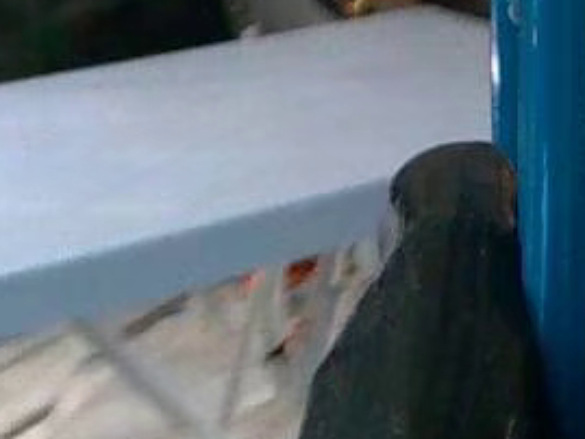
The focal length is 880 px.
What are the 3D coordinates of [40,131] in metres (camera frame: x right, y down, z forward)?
(-0.246, -0.089, 0.927)

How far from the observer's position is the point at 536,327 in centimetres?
6.6

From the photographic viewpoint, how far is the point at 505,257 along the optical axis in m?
0.069

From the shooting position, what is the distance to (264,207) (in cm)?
60.3

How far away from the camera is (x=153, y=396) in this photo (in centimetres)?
83.3

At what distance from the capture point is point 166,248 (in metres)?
0.603

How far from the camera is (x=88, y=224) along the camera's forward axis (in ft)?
2.077

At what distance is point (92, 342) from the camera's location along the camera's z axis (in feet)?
2.658

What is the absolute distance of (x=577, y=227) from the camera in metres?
0.066

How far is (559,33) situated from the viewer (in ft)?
0.221
